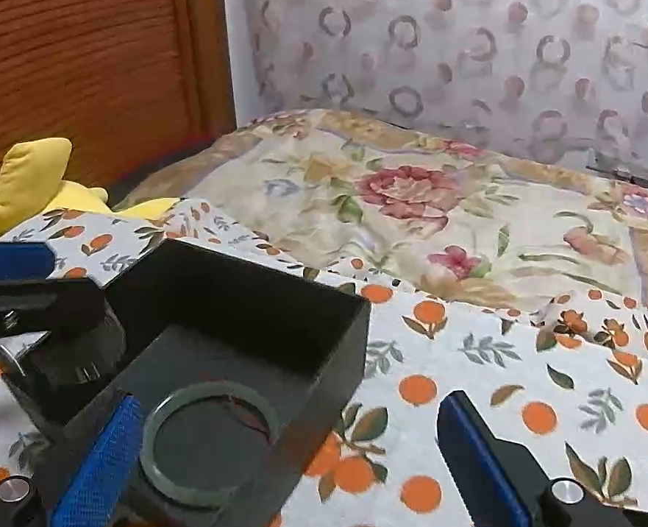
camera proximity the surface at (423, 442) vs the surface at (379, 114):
the surface at (423, 442)
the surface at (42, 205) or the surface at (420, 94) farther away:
the surface at (420, 94)
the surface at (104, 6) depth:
85 cm
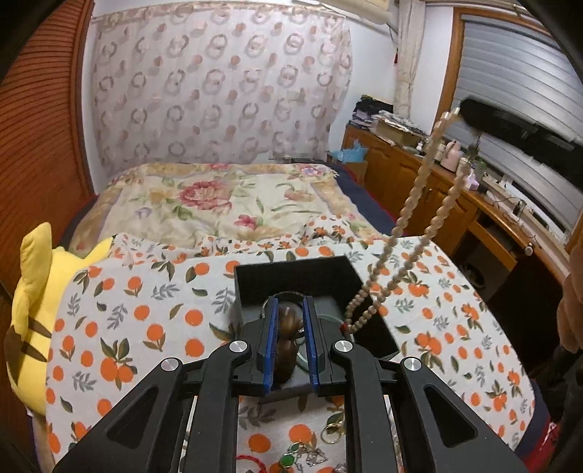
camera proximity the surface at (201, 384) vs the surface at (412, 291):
the surface at (201, 384)
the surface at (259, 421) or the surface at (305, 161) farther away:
the surface at (305, 161)
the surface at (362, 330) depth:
22 cm
